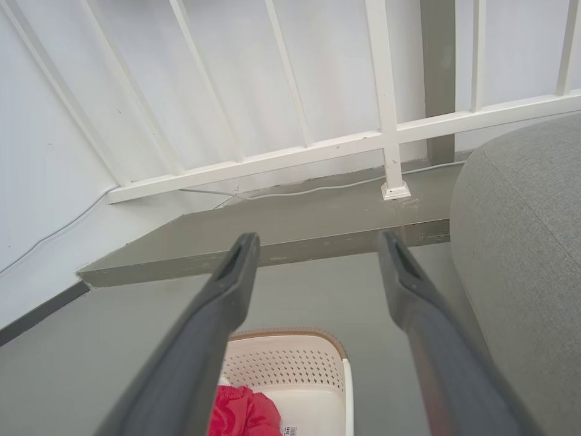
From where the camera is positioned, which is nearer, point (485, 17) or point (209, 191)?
point (485, 17)

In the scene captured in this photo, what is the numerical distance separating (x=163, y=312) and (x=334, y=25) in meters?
0.928

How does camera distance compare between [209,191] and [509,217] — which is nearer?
[509,217]

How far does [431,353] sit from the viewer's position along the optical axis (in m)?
0.067

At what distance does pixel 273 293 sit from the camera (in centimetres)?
75.3

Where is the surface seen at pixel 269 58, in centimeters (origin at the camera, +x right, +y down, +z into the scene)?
(-6.3, -48.2, 89.8)

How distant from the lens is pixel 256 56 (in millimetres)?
900

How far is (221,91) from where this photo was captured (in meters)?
0.972

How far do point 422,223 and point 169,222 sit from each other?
0.850 metres

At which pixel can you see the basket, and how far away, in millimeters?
[296, 364], 511 millimeters

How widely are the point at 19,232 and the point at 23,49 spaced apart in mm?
493

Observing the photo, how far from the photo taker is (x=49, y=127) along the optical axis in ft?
2.695

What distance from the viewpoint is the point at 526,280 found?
27.7 cm

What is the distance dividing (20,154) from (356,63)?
969 mm

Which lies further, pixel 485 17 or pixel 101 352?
pixel 101 352

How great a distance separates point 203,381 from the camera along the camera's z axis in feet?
0.215

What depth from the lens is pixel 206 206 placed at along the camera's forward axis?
1.117 meters

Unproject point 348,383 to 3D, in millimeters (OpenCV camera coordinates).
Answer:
(73, 206, 364)
